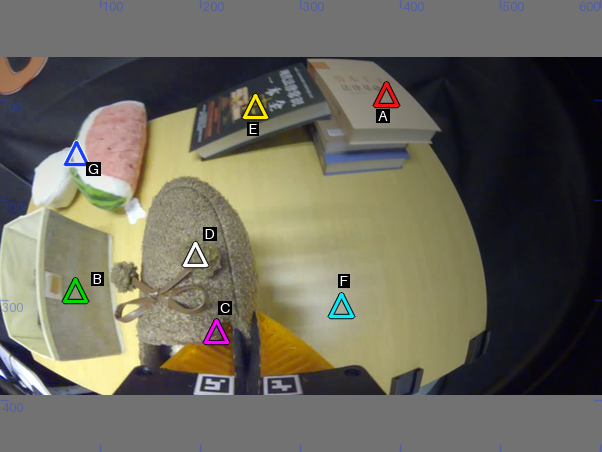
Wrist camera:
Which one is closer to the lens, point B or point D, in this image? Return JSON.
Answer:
{"result": "point D"}
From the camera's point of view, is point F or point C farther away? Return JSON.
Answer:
{"result": "point F"}
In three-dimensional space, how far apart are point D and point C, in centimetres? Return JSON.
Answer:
{"result_cm": 4.9}
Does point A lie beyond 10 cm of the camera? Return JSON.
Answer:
{"result": true}
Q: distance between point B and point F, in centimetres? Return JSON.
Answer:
{"result_cm": 38.9}
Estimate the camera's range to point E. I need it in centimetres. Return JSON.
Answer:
{"result_cm": 34.3}
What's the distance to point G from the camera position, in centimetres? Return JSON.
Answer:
{"result_cm": 23.9}
